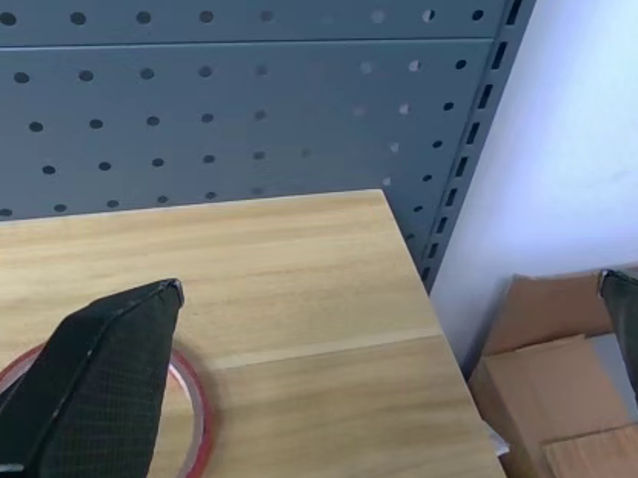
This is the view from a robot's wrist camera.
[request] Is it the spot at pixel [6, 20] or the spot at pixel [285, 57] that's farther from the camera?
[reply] The spot at pixel [285, 57]
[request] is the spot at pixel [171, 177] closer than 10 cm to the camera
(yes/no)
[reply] No
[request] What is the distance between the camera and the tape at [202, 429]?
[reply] Approximately 22.7 cm
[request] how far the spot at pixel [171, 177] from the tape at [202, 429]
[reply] Approximately 13.1 cm
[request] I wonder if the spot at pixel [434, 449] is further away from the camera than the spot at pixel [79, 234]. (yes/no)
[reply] No
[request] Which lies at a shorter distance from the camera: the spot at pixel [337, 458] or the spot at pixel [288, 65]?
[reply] The spot at pixel [337, 458]
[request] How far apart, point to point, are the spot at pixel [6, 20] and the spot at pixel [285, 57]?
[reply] Approximately 10.9 cm
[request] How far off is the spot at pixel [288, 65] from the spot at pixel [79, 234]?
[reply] Approximately 13.2 cm
